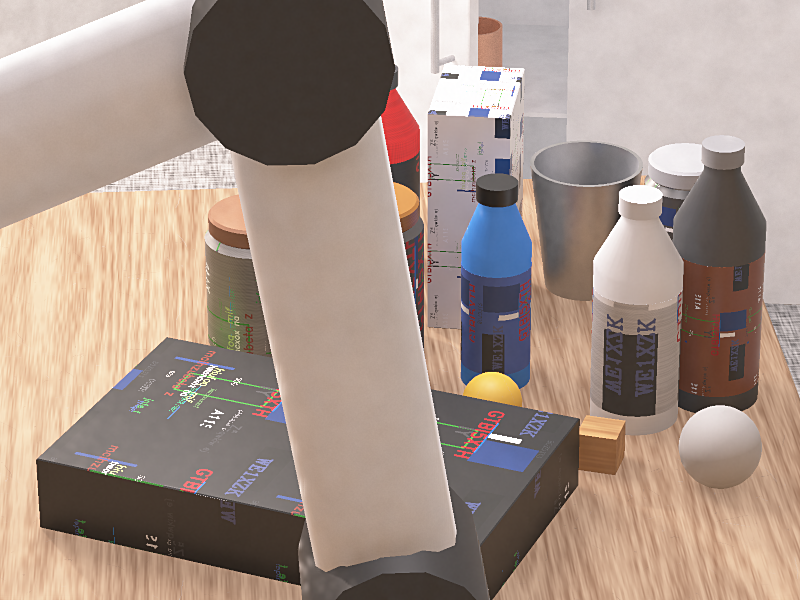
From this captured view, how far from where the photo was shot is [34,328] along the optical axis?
7.915 ft

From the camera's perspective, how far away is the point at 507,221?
226.7 cm

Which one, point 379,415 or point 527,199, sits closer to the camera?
point 379,415

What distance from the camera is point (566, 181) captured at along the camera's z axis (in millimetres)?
2474

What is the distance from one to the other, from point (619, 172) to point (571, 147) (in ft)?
0.14

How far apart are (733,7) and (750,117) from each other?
153 mm

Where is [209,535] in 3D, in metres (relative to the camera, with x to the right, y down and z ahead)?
(-0.125, 0.154, 2.094)

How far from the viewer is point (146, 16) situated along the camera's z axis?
162.8 centimetres

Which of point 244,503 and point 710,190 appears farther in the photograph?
point 710,190

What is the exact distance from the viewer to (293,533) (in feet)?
6.78

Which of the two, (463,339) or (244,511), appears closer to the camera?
(244,511)

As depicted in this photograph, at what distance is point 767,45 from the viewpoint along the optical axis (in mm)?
4075

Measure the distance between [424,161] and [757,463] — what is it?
6.015 ft

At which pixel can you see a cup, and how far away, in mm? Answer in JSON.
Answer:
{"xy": [578, 208], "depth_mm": 2404}

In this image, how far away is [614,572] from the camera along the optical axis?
209.6 centimetres

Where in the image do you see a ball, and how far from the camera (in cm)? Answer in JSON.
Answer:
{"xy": [720, 447], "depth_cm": 215.9}

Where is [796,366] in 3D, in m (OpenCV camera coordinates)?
(0.506, 0.085, 4.084)

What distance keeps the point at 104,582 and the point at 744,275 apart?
502mm

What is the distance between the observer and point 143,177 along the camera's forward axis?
4.61m
